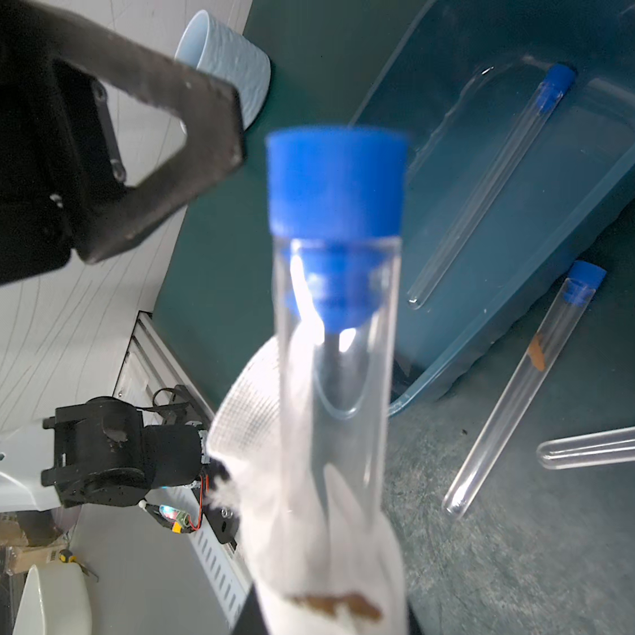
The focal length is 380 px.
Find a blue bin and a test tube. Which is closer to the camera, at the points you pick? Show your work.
Blue bin: at (474, 55), depth ≈ 25.6 cm
Test tube: at (584, 276), depth ≈ 20.2 cm
Depths: 20.2 < 25.6
Closer: test tube
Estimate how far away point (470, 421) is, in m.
0.241
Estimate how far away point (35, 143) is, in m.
0.108
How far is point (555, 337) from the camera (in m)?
0.214
